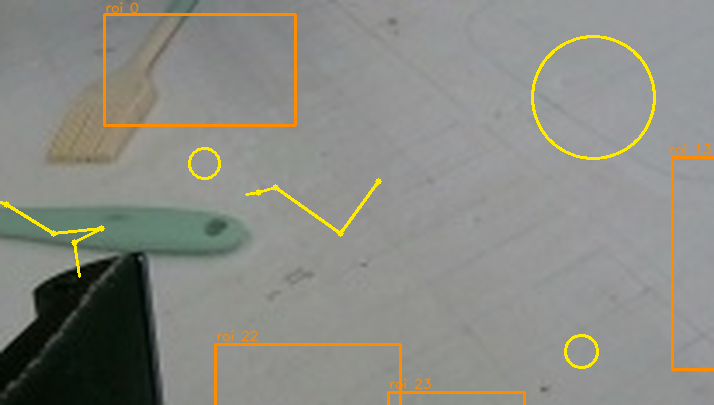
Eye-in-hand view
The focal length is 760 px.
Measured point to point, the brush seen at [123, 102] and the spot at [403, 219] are 5.6 inches apart.
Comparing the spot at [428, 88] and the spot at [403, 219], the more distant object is the spot at [428, 88].
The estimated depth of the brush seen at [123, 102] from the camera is 12.5 inches.
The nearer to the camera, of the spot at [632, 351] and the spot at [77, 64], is the spot at [632, 351].
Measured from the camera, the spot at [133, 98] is 12.5 inches away.
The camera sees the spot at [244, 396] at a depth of 8.0 inches.
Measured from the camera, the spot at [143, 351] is 3.7 inches away.
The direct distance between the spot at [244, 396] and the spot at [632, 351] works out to 4.1 inches.
